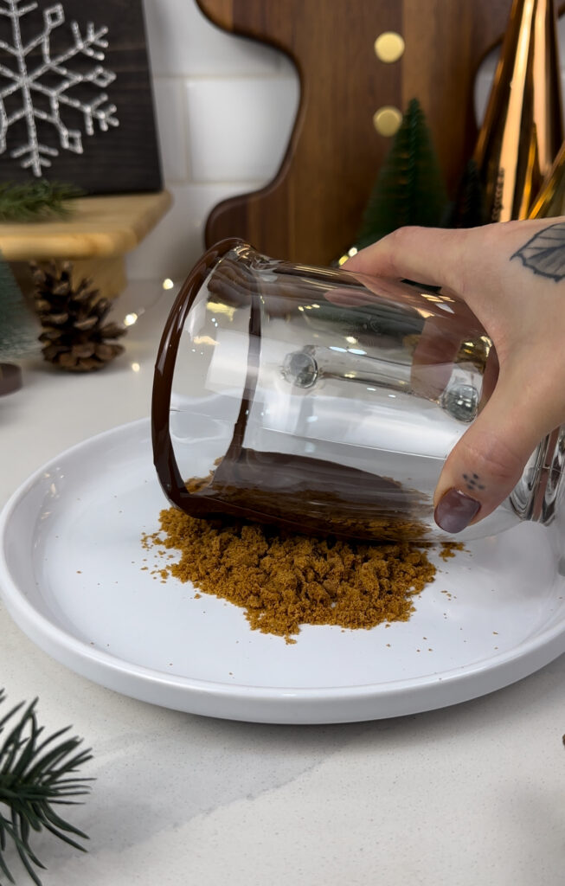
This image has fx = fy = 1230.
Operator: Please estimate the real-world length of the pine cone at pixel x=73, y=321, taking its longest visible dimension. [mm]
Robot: 58mm.
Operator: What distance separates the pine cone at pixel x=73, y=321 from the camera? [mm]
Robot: 575mm.
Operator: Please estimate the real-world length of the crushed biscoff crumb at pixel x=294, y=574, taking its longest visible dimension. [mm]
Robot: 94mm.
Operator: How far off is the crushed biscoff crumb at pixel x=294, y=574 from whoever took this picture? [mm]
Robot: 408mm.
